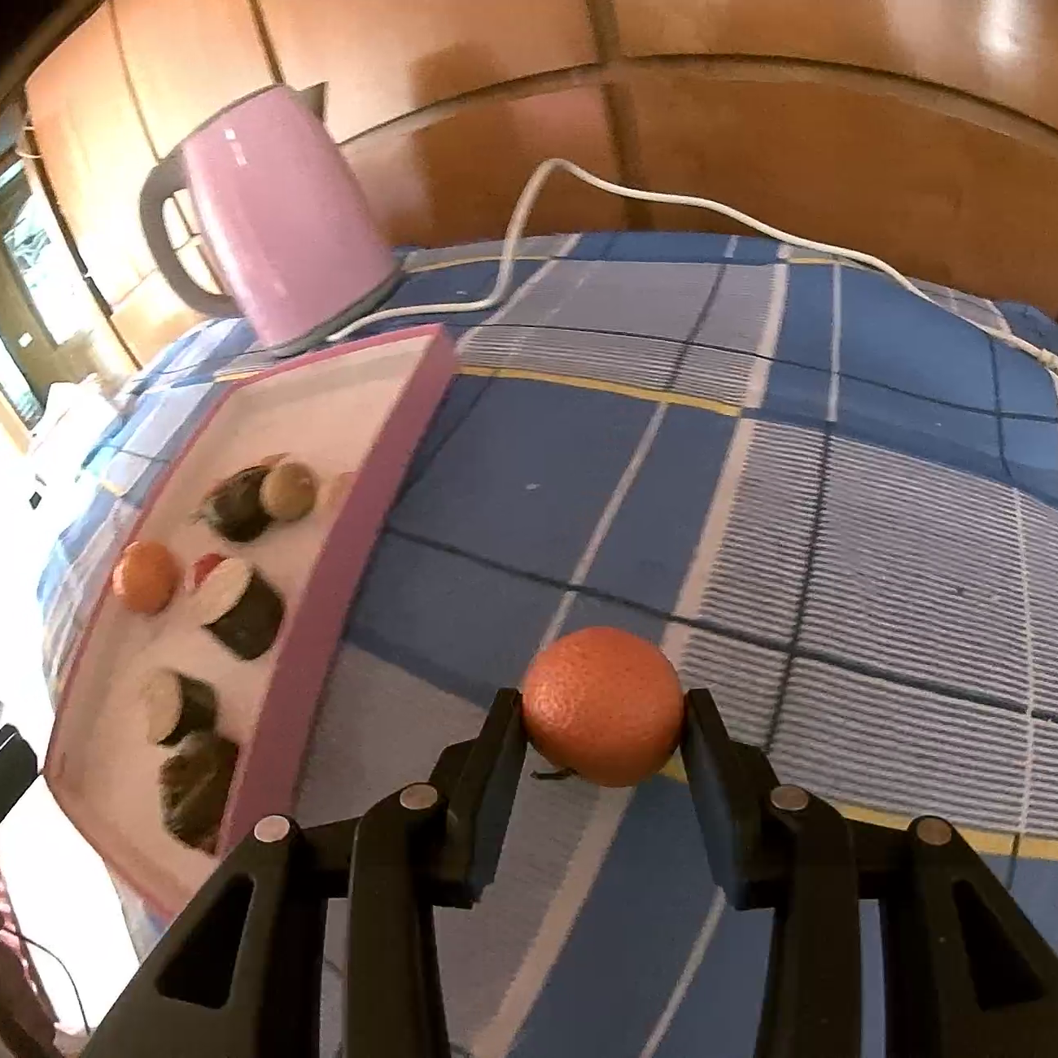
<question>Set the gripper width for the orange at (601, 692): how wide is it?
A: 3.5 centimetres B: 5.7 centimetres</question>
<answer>A</answer>
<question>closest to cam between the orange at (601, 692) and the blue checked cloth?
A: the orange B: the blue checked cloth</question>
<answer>A</answer>
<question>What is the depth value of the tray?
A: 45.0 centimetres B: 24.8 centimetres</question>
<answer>B</answer>
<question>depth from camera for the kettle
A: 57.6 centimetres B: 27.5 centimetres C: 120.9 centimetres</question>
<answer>B</answer>
